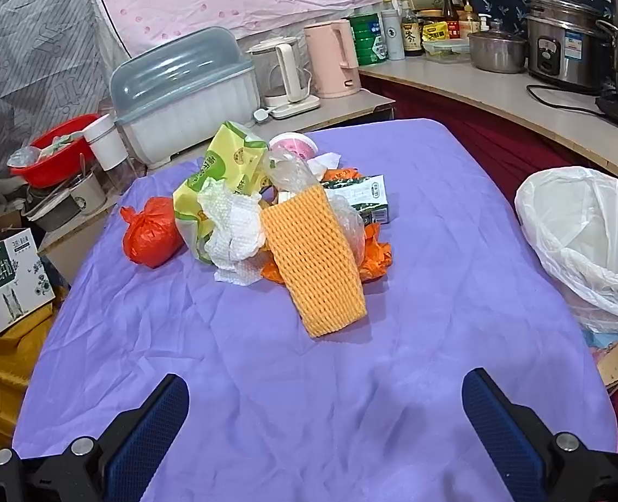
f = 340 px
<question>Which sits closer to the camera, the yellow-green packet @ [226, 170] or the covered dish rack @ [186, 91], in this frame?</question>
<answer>yellow-green packet</answer>
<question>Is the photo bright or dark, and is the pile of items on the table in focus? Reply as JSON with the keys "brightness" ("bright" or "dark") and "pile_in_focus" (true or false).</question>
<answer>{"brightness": "bright", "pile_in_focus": true}</answer>
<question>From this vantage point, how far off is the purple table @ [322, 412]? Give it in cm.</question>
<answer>24.7</answer>
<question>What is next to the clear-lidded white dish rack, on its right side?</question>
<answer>A white kettle-like appliance with a clear jug stands just to the right of the rack, with a pink kettle beyond it.</answer>
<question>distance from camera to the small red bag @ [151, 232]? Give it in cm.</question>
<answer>40.9</answer>
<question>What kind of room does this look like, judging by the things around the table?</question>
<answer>It looks like a kitchen, with cookware, kettles and condiment bottles on the counters.</answer>
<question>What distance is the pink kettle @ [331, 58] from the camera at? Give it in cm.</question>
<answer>87.1</answer>
